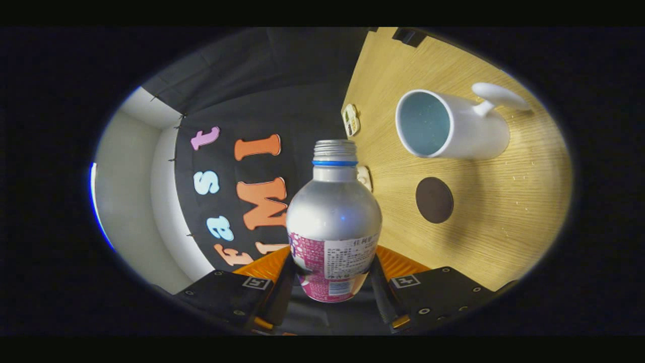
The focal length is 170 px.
the bottle near (x=333, y=222) how wide
[A] 1 inch
[B] 5 inches
[C] 10 inches
[D] 2 inches
[D] 2 inches
Pick the nearer of the dark round coaster near (x=434, y=199) and the bottle near (x=333, y=222).
[A] the bottle
[B] the dark round coaster
[A] the bottle
